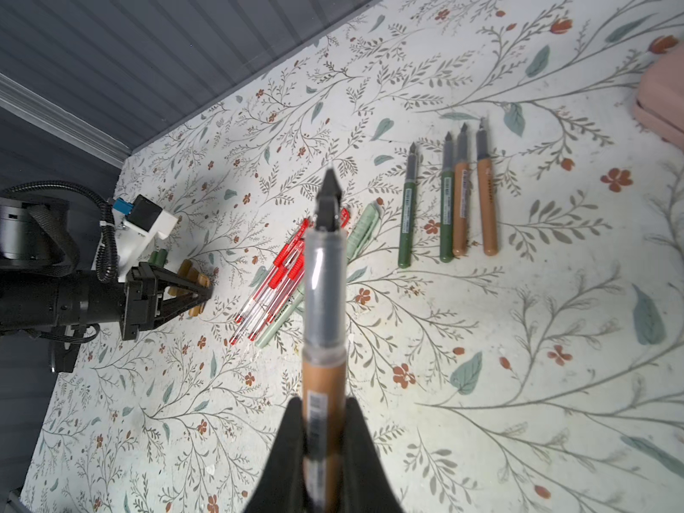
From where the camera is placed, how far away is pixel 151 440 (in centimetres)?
37.7

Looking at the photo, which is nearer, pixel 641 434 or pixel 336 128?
pixel 641 434

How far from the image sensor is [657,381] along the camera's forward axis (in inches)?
7.05

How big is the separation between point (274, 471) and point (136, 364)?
51.3cm

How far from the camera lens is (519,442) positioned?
20.0 cm

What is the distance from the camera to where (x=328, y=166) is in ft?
1.181

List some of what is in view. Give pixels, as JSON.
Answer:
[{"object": "golden-brown pen", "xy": [324, 311]}]

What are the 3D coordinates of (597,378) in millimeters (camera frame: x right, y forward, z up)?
(160, 191, -72)

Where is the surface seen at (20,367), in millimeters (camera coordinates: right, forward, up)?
(-644, 542, -207)

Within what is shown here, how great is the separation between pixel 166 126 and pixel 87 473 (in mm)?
675

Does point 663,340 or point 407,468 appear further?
point 407,468

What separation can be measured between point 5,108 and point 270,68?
1.964 ft

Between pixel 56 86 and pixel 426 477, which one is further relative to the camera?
pixel 56 86

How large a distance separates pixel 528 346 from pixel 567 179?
0.123m

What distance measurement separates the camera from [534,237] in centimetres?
22.8

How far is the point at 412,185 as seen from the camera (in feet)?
0.932

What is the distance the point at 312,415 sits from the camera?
67mm

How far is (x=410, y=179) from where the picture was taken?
28.7 centimetres
